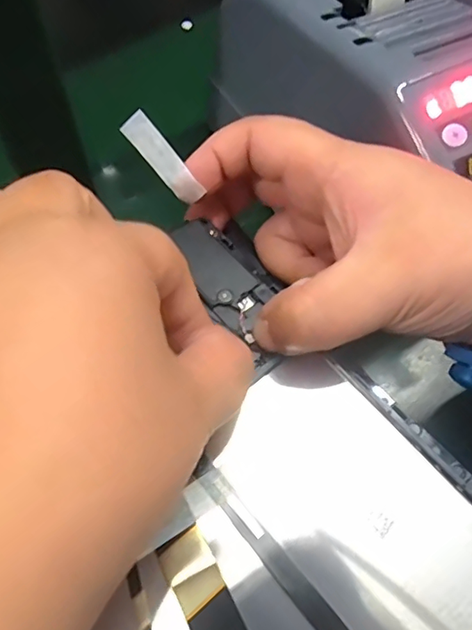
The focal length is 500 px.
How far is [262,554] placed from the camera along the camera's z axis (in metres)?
0.14

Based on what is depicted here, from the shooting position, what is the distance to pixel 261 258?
20.1 cm

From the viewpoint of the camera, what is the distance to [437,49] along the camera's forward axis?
23.2 cm

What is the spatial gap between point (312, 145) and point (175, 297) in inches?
2.73

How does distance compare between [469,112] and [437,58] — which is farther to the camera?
[437,58]

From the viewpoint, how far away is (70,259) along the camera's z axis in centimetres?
9.9

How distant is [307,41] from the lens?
0.23 m

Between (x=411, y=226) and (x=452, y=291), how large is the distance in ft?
0.07

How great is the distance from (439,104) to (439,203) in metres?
0.07

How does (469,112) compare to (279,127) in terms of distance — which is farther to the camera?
(469,112)

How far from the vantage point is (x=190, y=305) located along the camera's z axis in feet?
0.49

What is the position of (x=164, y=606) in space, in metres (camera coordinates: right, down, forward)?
(-0.019, 0.077, 0.130)

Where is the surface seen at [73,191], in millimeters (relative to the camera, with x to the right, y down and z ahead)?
(-46, -35, 142)

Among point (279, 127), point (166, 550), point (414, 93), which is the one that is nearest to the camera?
point (166, 550)

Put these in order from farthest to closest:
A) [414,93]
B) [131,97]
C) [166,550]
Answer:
[131,97] > [414,93] > [166,550]

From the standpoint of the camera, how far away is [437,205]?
15.2 cm

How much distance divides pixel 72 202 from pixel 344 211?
8.1 centimetres

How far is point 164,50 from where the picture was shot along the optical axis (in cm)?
46.2

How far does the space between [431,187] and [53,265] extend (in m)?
0.12

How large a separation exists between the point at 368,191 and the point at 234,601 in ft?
0.40

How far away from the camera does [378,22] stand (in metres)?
0.24

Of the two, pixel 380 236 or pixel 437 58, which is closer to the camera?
pixel 380 236

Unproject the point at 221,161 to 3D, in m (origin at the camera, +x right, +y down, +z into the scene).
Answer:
(-0.005, -0.055, 0.181)
